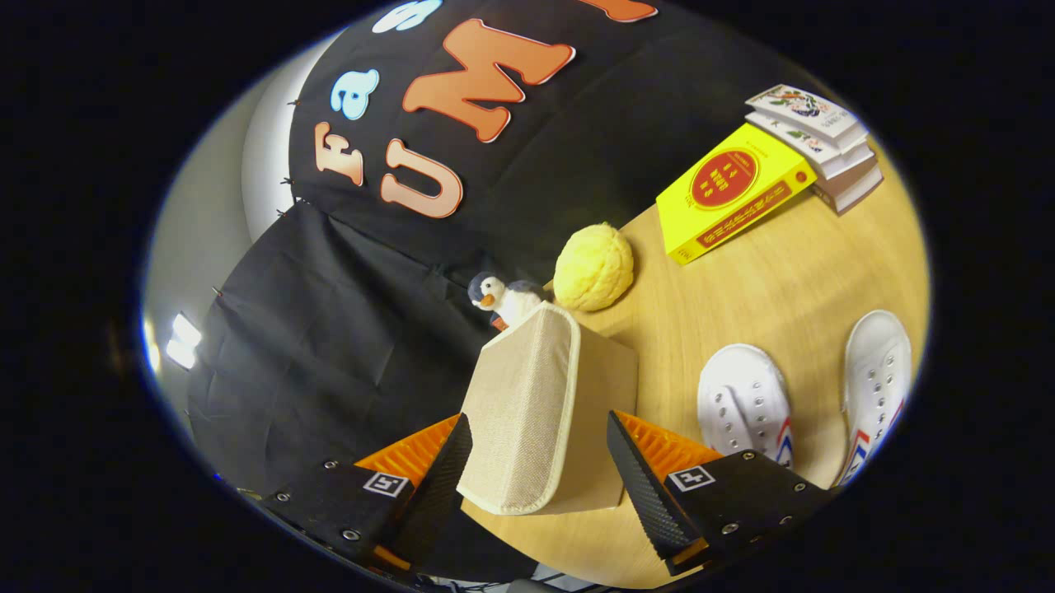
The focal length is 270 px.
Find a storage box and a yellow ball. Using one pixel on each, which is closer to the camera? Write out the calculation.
Storage box: at (555, 375), depth ≈ 26.0 cm
Yellow ball: at (595, 260), depth ≈ 42.7 cm
Compare the depths: 26.0 < 42.7
Closer to the camera: storage box
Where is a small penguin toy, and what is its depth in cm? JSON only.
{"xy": [511, 301], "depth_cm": 66.0}
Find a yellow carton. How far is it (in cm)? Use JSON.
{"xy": [730, 207], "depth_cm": 26.1}
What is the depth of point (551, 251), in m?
0.84
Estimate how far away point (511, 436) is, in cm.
22.2
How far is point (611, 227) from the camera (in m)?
0.47
